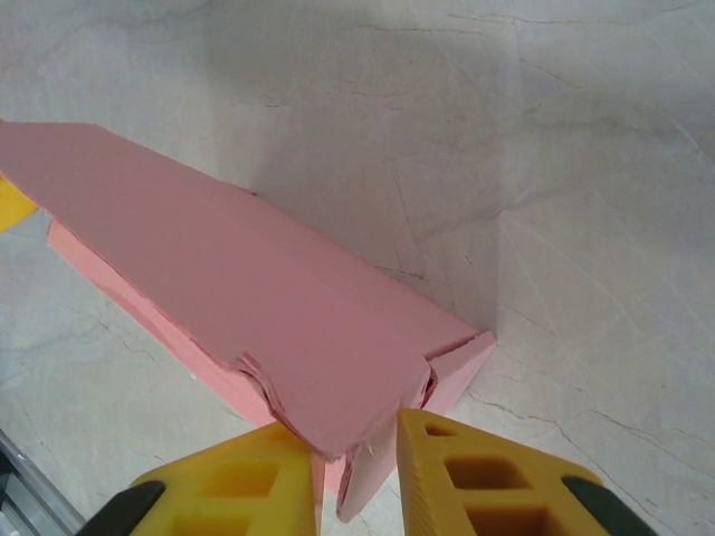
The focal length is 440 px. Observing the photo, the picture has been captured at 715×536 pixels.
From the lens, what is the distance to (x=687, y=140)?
0.159 meters

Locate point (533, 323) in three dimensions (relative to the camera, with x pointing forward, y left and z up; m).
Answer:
(0.185, -0.077, -0.023)

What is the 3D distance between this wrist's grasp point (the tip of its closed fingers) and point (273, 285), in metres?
0.043

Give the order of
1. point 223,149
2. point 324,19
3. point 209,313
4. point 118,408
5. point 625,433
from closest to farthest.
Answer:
point 209,313, point 625,433, point 324,19, point 223,149, point 118,408

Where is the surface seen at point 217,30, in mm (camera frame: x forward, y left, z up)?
(259, 80, 142)

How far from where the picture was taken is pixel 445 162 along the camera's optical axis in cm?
20.0

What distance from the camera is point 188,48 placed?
269mm

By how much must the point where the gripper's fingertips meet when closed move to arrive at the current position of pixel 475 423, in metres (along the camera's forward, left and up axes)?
(0.104, -0.054, -0.035)

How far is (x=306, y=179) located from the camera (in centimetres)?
23.3

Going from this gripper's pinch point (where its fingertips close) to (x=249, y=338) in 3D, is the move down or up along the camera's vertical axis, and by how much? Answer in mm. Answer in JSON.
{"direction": "up", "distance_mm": 21}

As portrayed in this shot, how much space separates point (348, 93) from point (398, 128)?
0.035 meters

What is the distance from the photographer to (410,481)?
75 mm

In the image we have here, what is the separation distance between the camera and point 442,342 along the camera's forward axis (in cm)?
14.5

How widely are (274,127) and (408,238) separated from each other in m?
0.100

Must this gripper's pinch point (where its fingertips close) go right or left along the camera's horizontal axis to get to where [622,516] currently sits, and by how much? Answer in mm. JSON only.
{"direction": "right", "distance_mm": 32}

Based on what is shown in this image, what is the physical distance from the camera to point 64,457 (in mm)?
343

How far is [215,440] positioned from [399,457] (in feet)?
0.711

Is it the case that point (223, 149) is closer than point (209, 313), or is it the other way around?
point (209, 313)

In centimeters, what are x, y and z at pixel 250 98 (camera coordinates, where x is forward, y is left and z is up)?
(24.9, 5.8, 9.7)

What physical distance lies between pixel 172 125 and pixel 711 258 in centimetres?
28.6

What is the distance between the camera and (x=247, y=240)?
13.0cm

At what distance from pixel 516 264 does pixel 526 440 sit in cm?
7.6

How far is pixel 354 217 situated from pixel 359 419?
15.0 centimetres

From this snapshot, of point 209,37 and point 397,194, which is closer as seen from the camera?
point 397,194

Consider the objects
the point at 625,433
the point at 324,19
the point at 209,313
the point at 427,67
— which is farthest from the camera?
the point at 324,19

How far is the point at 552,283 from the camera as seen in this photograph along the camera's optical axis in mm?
181

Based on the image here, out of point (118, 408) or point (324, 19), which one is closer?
point (324, 19)
